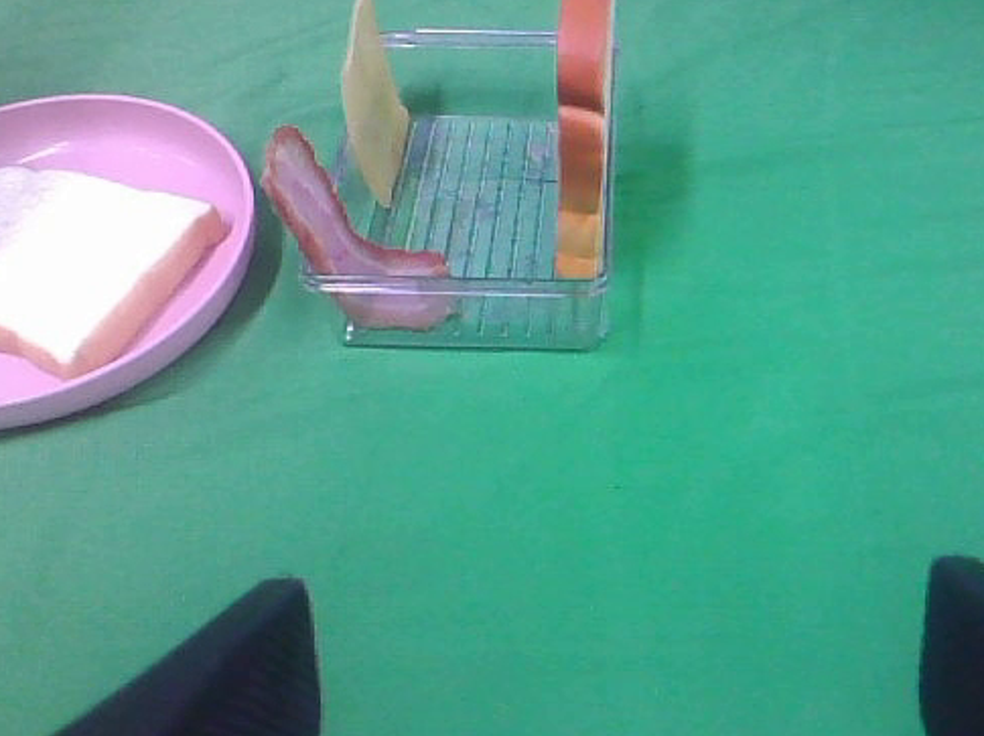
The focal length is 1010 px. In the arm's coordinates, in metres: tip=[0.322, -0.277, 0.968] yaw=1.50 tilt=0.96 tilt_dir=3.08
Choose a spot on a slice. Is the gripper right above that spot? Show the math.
Slice: at (72, 258)
Spot straight below the gripper: below the image
Offset right in the image ≈ -0.242 m
Offset up in the image ≈ 0.268 m
Image right, in the arm's axes = (cos(yaw), sin(yaw)) = (cos(1.50), sin(1.50)) = (0.071, 0.997)
Image up, in the arm's axes = (-sin(yaw), cos(yaw)) = (-0.997, 0.071)
Move = offset right × image right + offset up × image up = -0.242 × (0.071, 0.997) + 0.268 × (-0.997, 0.071) = (-0.284, -0.222) m
Target = tip + move = (0.322, -0.277) + (-0.284, -0.222) = (0.038, -0.499) m
Distance to move = √((-0.284)² + (-0.222)²) = 0.360 m
Lined up (within 0.02 m)? 0.360 ≥ 0.02, so no
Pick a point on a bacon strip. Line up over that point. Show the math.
Bacon strip: at (303, 193)
Spot straight below the gripper: below the image
Offset right in the image ≈ -0.126 m
Offset up in the image ≈ 0.268 m
Image right, in the arm's axes = (cos(yaw), sin(yaw)) = (cos(1.50), sin(1.50)) = (0.071, 0.997)
Image up, in the arm's axes = (-sin(yaw), cos(yaw)) = (-0.997, 0.071)
Move = offset right × image right + offset up × image up = -0.126 × (0.071, 0.997) + 0.268 × (-0.997, 0.071) = (-0.276, -0.107) m
Target = tip + move = (0.322, -0.277) + (-0.276, -0.107) = (0.046, -0.384) m
Distance to move = √((-0.276)² + (-0.107)²) = 0.296 m
Lined up to begin with (within 0.02 m)? 0.296 ≥ 0.02, so no
